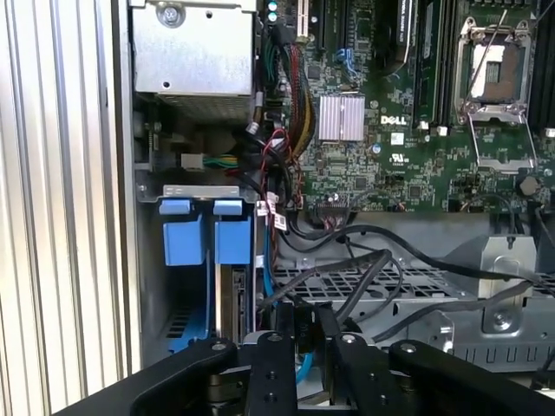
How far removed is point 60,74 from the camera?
0.329 metres

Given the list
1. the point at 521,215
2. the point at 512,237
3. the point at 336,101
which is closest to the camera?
the point at 512,237

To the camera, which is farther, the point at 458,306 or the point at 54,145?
the point at 54,145

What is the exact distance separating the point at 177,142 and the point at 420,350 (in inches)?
7.77

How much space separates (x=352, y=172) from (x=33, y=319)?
363 mm

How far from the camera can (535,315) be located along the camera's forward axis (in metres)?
0.292

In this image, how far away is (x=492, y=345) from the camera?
0.291 meters

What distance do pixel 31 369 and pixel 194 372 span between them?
384 millimetres

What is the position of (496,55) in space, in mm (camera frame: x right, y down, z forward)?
(217, -156, 336)

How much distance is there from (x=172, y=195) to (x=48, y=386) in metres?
0.316

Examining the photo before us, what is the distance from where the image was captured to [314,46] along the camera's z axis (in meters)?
0.321

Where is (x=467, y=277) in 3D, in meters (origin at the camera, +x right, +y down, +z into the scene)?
(0.165, 0.056, 0.294)

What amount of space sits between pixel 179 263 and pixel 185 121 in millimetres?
110

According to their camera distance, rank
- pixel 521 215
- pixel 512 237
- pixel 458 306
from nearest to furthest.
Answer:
pixel 458 306
pixel 512 237
pixel 521 215

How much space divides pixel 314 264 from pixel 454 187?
167 millimetres

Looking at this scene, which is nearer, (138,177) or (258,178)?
(138,177)

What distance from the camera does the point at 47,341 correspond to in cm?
35.9

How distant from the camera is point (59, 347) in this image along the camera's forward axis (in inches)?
14.21

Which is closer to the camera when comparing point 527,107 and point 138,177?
point 138,177

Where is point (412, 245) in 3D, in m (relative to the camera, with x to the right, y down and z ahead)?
(0.145, 0.036, 0.367)

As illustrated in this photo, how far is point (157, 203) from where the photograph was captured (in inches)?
8.45

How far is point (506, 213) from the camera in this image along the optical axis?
367 mm

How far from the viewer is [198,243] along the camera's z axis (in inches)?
8.05
